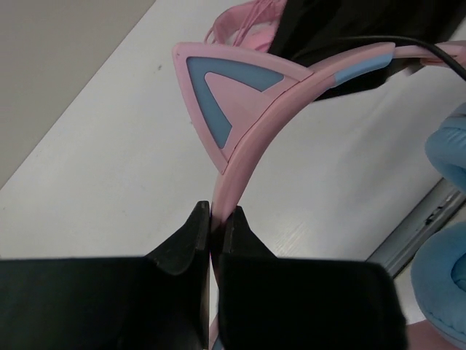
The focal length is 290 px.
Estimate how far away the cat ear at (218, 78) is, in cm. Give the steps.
True size ≈ 4.0 cm
Edge pixels: (179, 43), (260, 116)
Size in the image = √((260 - 179)² + (116 - 43)²) = 109 px
Distance from the camera = focal length · true size / size in the image = 290 · 4.0 / 109 = 10.6 cm
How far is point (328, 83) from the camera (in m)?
0.108
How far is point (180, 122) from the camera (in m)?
0.577
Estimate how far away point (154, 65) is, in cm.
63.0
